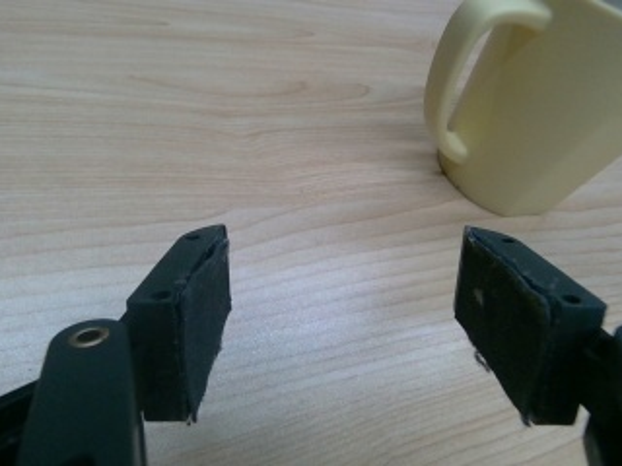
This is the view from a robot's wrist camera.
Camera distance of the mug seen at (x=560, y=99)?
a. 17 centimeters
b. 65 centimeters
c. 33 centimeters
a. 17 centimeters
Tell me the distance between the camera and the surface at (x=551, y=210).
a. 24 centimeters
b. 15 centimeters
a. 24 centimeters
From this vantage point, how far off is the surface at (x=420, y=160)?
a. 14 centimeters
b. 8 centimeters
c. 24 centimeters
c. 24 centimeters
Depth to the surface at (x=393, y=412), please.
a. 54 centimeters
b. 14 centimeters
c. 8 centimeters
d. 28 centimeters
b. 14 centimeters
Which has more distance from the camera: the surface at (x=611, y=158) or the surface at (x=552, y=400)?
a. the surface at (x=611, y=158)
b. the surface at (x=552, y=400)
a. the surface at (x=611, y=158)
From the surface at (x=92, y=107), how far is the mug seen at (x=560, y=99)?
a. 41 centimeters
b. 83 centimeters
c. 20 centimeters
c. 20 centimeters
